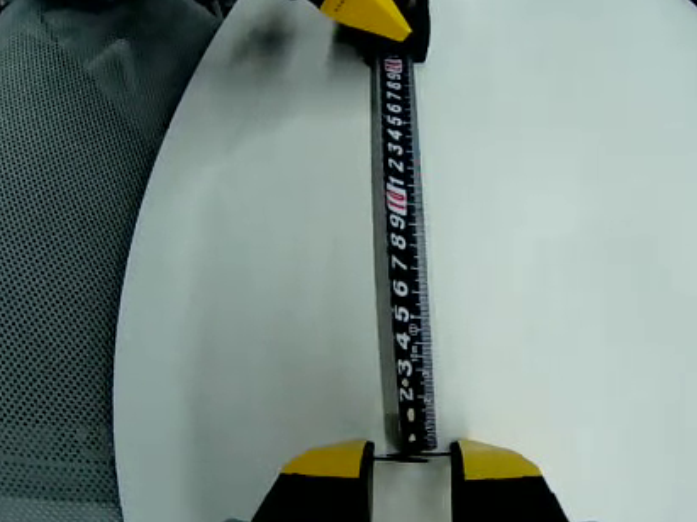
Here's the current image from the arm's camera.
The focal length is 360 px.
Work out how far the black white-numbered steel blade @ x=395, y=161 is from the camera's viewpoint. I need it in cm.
about 16.6 centimetres
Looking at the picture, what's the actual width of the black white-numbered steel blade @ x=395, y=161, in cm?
about 2.0 centimetres
